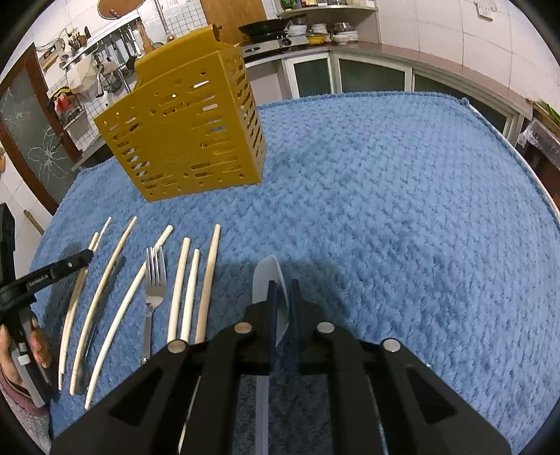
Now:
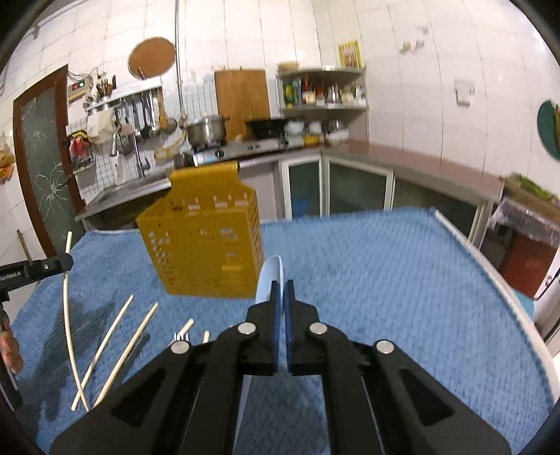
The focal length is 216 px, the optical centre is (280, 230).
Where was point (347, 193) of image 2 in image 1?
[361, 87]
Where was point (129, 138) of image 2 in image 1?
[115, 74]
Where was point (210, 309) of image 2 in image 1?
[194, 207]
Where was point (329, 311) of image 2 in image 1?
[358, 193]
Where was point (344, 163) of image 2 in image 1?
[356, 59]
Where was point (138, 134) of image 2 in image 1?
[124, 67]
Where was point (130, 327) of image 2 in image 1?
[107, 254]
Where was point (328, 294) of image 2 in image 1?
[353, 172]
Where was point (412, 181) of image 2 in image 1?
[434, 78]
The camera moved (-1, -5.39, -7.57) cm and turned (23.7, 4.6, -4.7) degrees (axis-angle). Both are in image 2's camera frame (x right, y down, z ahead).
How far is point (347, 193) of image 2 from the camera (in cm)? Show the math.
In image 1: (361, 87)
Lens distortion: too large to triangulate
Depth by eye ≈ 130.9 cm
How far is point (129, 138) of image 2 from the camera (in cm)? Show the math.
In image 1: (115, 74)
Lens distortion: too large to triangulate
Depth by eye ≈ 111.5 cm
